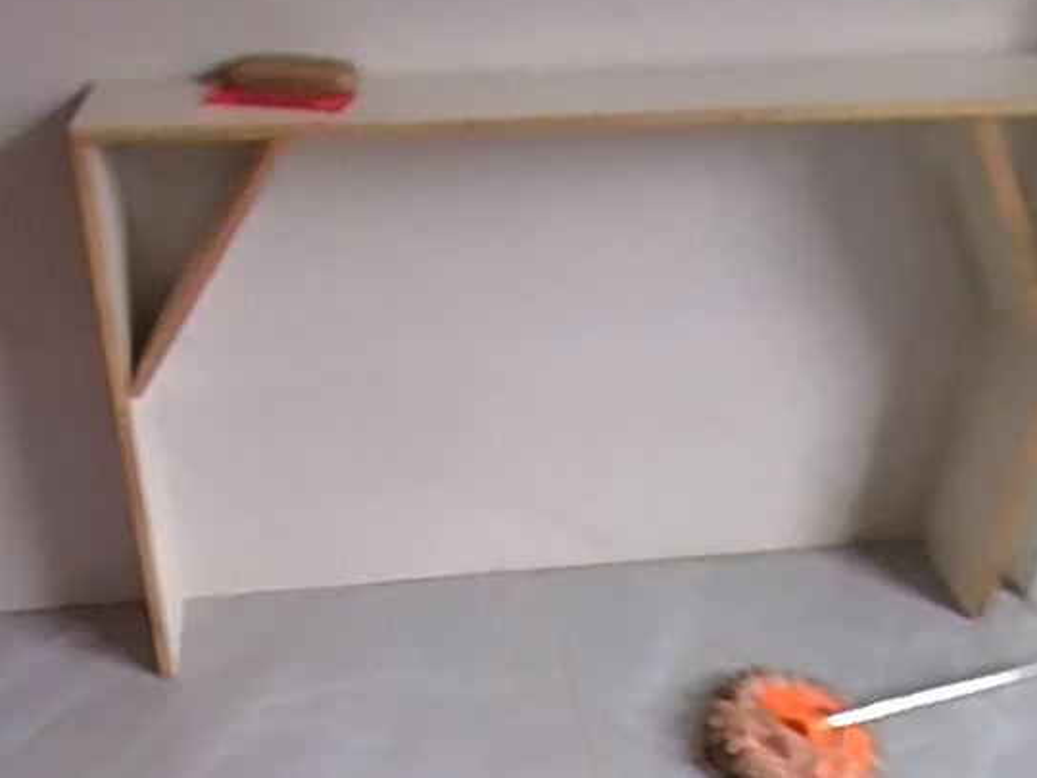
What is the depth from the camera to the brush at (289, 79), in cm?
123.7
